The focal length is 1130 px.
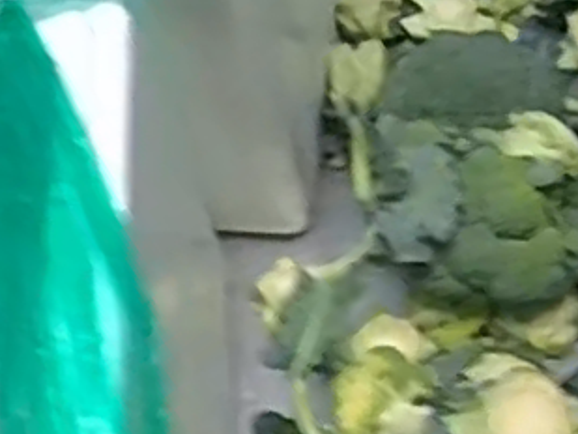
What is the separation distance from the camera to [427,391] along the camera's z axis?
0.630 m

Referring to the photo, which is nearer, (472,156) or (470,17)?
(472,156)

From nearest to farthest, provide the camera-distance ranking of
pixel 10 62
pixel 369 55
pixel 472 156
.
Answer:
pixel 10 62
pixel 472 156
pixel 369 55

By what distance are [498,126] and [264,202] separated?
5.81 inches

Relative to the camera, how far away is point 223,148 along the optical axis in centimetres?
63.7

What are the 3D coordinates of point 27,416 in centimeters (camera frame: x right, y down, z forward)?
(-9.0, 6.9, 40.2)

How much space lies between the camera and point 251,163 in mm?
658

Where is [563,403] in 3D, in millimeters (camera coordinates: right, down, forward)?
(147, 99, 595)

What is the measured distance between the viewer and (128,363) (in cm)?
42.4

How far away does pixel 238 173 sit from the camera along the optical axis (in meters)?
0.658

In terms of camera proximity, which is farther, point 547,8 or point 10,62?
point 547,8

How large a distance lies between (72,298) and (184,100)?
193 mm

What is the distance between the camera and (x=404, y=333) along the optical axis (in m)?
0.659

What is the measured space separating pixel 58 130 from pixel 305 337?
0.205m

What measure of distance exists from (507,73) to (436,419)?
21.8 cm

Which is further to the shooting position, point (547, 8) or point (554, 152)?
point (547, 8)

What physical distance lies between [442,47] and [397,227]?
0.529 ft

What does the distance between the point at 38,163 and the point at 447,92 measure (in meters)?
0.298

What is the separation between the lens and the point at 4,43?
0.486m

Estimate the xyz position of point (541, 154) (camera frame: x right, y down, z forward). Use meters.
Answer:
(0.144, -0.036, 0.636)

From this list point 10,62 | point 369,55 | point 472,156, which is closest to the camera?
point 10,62

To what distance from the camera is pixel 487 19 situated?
0.768 metres

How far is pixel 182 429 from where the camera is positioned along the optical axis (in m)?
0.641
